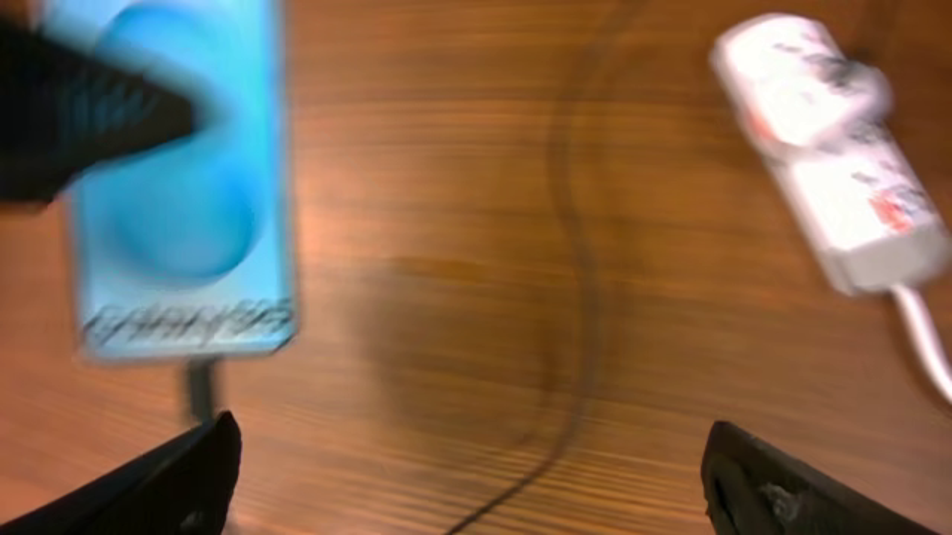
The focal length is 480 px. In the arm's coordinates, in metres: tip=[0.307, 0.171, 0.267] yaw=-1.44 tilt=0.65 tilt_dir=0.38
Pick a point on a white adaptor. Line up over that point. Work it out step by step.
White adaptor: at (867, 216)
Where the gripper would land: (543, 385)
Error right in the picture: about 0.216 m
Error up in the picture: about 0.112 m
Picture right, in the arm's axes = (cos(yaw), sin(yaw)) = (cos(-1.44), sin(-1.44)) = (0.130, -0.991)
Picture up, in the arm's axes = (-sin(yaw), cos(yaw)) = (0.991, 0.130)
Move = error right * picture right + error up * picture up = 0.216 * (0.130, -0.991) + 0.112 * (0.991, 0.130) = (0.139, -0.199) m
Goal = tip + move = (0.307, 0.171) + (0.139, -0.199) = (0.446, -0.028) m
Distance to move = sqrt(0.139^2 + (-0.199)^2) = 0.243 m
Already lined up (within 0.02 m)? 0.243 >= 0.02, so no
